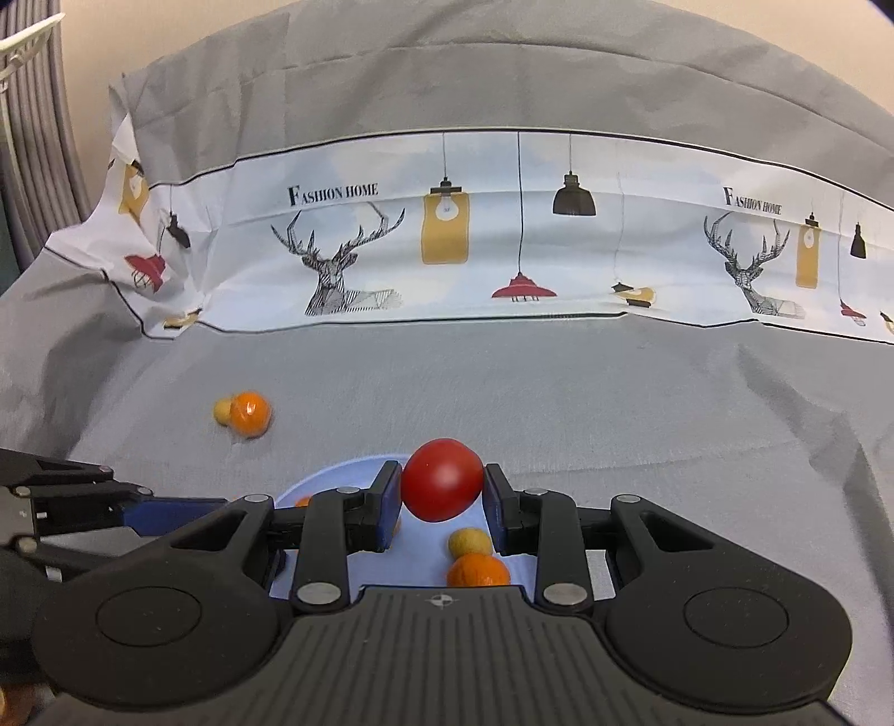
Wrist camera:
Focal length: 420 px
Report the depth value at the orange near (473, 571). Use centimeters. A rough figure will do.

Its depth is about 22 cm.

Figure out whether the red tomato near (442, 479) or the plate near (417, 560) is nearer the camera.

The red tomato is nearer the lens.

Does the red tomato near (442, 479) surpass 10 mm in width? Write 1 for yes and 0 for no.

1

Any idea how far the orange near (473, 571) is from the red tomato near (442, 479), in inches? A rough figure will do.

The distance is about 5 in.

